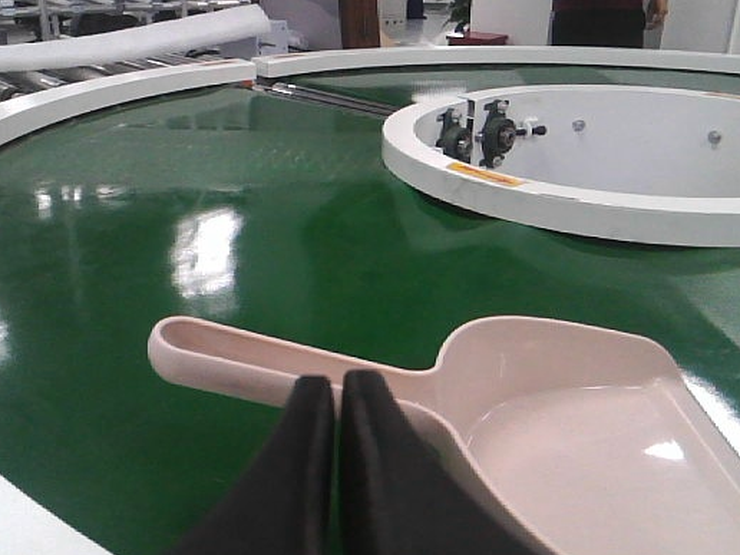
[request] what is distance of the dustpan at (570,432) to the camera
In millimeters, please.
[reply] Its depth is about 389 millimetres.
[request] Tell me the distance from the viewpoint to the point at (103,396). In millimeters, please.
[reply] I'd say 406 millimetres.
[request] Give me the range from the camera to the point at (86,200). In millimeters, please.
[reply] It's roughly 712 millimetres from the lens.
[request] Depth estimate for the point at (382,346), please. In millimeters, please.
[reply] The point at (382,346) sits about 471 millimetres away.
